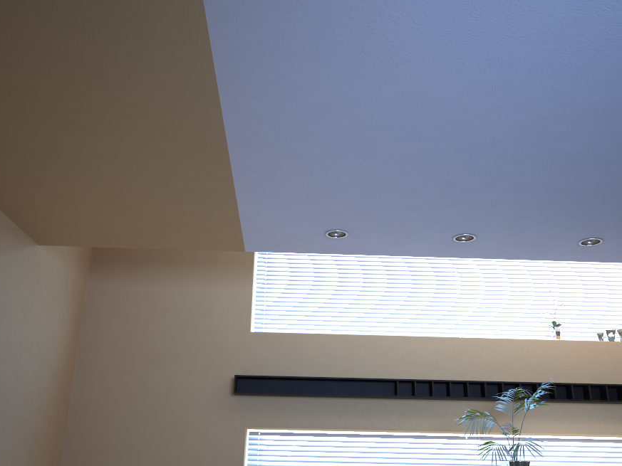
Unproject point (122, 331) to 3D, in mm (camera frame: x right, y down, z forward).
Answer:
(-2323, 1215, 7781)

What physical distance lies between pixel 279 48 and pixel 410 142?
1.30m

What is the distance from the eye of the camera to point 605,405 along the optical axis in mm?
7726

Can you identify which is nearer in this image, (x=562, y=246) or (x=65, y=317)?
(x=562, y=246)

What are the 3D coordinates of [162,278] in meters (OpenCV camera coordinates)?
(-1.89, 0.58, 8.03)

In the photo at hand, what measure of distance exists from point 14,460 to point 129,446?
5.11ft

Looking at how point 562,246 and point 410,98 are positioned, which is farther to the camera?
point 562,246

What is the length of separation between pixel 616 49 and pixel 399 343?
5.17 meters

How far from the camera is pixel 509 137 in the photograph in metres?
4.17

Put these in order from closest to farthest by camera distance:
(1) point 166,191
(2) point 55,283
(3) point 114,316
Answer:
(1) point 166,191 → (2) point 55,283 → (3) point 114,316

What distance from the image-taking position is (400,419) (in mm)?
7557

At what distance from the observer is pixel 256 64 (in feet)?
11.4

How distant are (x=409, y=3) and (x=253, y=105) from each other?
122 centimetres

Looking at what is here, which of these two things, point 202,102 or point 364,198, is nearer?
point 202,102

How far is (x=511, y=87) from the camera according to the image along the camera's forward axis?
143 inches

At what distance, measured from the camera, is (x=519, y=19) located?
10.1ft

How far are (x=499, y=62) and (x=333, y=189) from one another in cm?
188

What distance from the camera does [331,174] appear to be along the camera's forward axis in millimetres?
4739

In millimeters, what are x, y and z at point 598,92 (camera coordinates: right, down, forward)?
(1657, -814, 3659)

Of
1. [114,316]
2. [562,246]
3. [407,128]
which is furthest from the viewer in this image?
[114,316]

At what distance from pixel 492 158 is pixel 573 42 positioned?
4.22 ft

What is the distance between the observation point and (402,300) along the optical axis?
843 cm

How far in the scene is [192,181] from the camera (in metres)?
4.90
